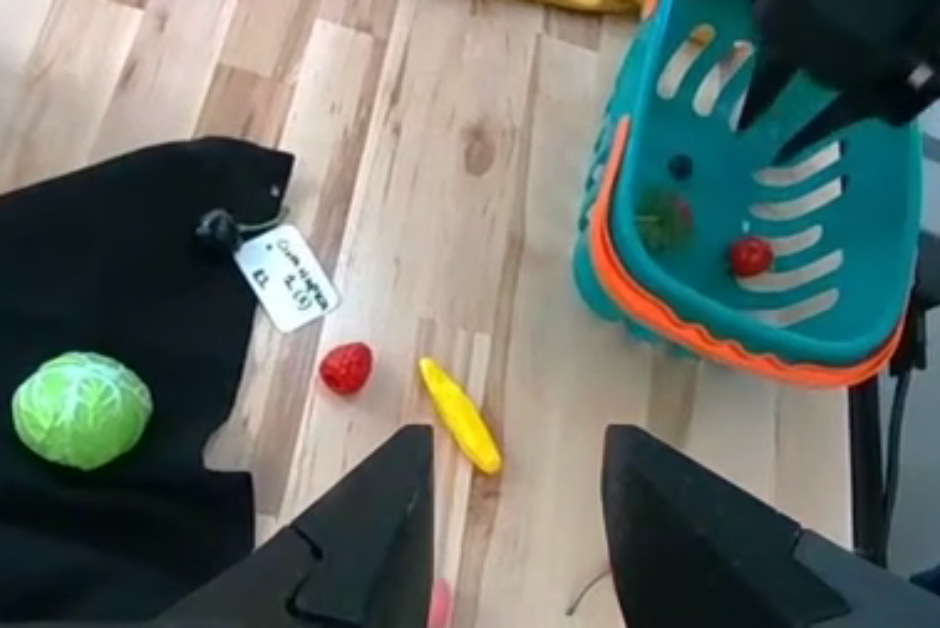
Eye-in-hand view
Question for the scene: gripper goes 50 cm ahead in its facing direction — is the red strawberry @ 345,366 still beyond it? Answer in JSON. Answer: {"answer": false}
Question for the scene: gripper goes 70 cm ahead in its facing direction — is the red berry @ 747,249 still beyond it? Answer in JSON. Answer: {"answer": false}
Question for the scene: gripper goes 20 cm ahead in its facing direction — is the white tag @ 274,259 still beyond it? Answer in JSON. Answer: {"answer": true}
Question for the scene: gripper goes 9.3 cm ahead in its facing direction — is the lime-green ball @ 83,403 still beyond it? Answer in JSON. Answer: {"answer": true}
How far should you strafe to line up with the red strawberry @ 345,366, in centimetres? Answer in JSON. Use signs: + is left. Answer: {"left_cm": 6.5}
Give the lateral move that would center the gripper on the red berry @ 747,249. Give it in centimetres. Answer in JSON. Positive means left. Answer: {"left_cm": -16.1}
